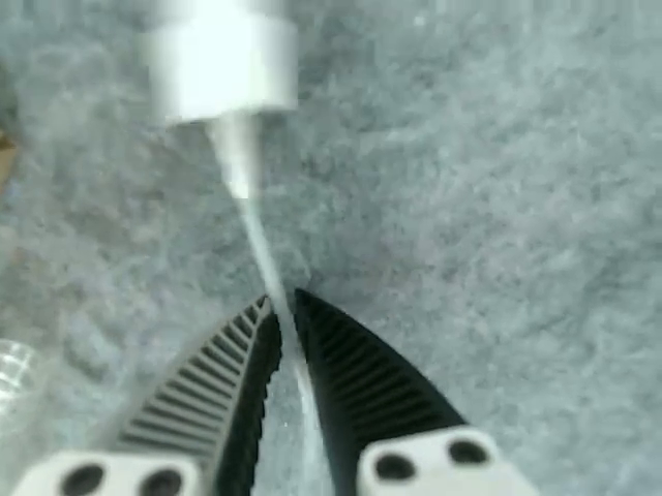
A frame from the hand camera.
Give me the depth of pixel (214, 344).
4.2 inches
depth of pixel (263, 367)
4.3 inches
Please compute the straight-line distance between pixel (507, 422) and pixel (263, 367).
3.0 inches
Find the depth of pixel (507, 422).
5.4 inches
